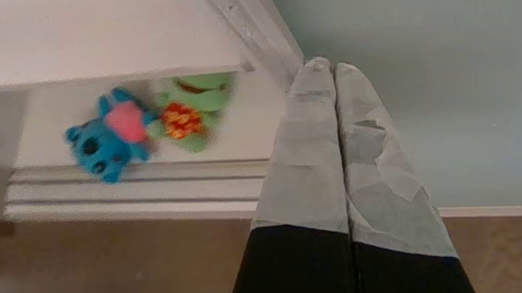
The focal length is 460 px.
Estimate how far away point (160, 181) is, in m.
0.92
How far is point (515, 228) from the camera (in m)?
0.81
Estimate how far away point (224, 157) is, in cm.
89.2
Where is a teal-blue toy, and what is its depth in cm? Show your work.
Position in the image: (106, 140)
Edges: (83, 168), (145, 106)
Apparent size = √((145 − 83)² + (168 − 106)²) = 88 px
Real size ≈ 16.5 cm
Distance from the camera = focal length × real size ÷ apparent size = 460 × 16.5 ÷ 88 = 86.2 cm
